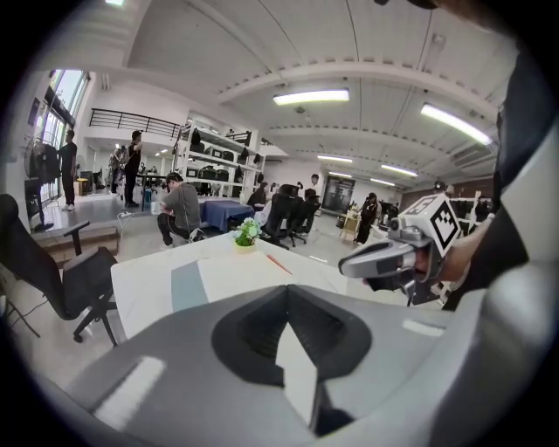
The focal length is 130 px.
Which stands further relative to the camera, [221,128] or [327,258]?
[221,128]

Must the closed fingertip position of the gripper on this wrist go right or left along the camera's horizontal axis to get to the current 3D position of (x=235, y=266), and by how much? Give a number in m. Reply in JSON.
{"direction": "left", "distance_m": 0.143}

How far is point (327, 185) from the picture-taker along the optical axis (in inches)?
218.28

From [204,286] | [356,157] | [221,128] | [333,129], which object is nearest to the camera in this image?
[204,286]

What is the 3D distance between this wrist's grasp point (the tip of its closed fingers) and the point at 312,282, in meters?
0.42

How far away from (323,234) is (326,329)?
12.820 feet

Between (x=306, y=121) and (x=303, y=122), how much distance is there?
0.10 metres

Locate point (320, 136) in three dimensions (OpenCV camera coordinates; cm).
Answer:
(115.6, -255.2, 343.4)

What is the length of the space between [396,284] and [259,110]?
3780mm

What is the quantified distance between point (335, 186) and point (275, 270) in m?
5.80

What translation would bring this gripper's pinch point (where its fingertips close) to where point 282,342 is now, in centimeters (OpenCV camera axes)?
(-0.7, 22.2, 12.8)

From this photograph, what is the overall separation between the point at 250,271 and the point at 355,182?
20.375 ft

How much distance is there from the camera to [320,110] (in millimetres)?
2229

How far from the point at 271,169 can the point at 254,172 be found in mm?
1854

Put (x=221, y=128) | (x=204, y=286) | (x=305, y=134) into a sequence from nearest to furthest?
(x=204, y=286) → (x=305, y=134) → (x=221, y=128)

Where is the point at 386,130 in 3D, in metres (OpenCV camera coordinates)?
(2.354, -2.075, 2.139)

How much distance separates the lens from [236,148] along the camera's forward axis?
8.759 ft

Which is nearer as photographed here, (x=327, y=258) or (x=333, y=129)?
(x=327, y=258)

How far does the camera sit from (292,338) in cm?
25.2

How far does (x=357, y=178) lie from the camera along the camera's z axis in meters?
5.19

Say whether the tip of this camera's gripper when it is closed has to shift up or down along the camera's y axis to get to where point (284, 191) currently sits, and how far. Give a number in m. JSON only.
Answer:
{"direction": "up", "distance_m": 0.492}

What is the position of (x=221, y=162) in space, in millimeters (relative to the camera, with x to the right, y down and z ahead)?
(-1214, -1192, 2372)

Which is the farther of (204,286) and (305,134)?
(305,134)

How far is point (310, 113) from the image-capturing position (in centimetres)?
245.2

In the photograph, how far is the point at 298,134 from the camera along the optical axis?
137.53 inches

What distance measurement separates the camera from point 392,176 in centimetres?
467.9

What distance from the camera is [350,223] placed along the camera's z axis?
392.6 centimetres
